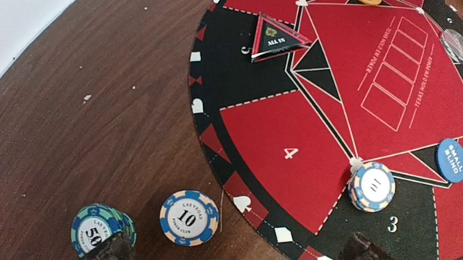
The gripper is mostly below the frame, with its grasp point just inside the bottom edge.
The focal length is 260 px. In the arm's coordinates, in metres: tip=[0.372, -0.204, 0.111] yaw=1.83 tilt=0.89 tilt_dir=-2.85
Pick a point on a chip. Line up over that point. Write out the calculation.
Chip: pixel (189, 213)
Spot straight below the gripper: (241, 245)
Error right in the picture ~ -0.035 m
Error up in the picture ~ 0.023 m
Picture right, in the arm's axes = (cos(yaw), sin(yaw)) = (cos(1.83), sin(1.83)) = (-0.256, 0.967)
Picture up, in the arm's axes = (-sin(yaw), cos(yaw)) = (-0.967, -0.256)
Move = error right * picture right + error up * picture up = -0.035 * (-0.256, 0.967) + 0.023 * (-0.967, -0.256) = (-0.013, -0.040) m
New position = tip + move = (0.372, -0.204) + (-0.013, -0.040) = (0.359, -0.244) m
Distance to move = sqrt((-0.013)**2 + (-0.040)**2) = 0.042 m
Lined up before moving (within 0.02 m)? 0.042 >= 0.02, so no
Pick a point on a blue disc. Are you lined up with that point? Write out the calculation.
Blue disc: pixel (451, 154)
Spot straight below the gripper: (241, 245)
Error right in the picture ~ 0.222 m
Error up in the picture ~ 0.064 m
Picture right, in the arm's axes = (cos(yaw), sin(yaw)) = (cos(1.83), sin(1.83)) = (-0.256, 0.967)
Picture up, in the arm's axes = (-sin(yaw), cos(yaw)) = (-0.967, -0.256)
Move = error right * picture right + error up * picture up = 0.222 * (-0.256, 0.967) + 0.064 * (-0.967, -0.256) = (-0.119, 0.198) m
New position = tip + move = (0.372, -0.204) + (-0.119, 0.198) = (0.253, -0.006) m
Distance to move = sqrt((-0.119)**2 + 0.198**2) = 0.231 m
Lined up (within 0.02 m)? 0.231 >= 0.02, so no
